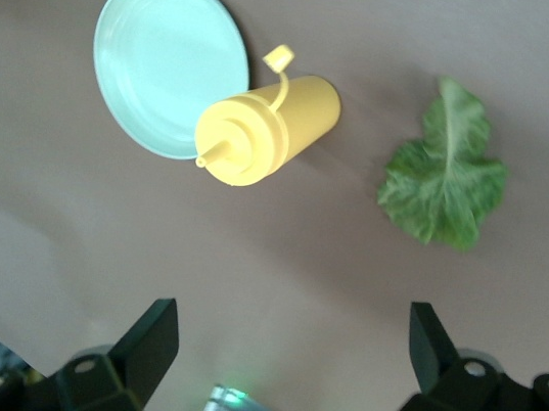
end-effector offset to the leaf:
right: 0.126 m, up: 0.007 m and forward: 0.229 m
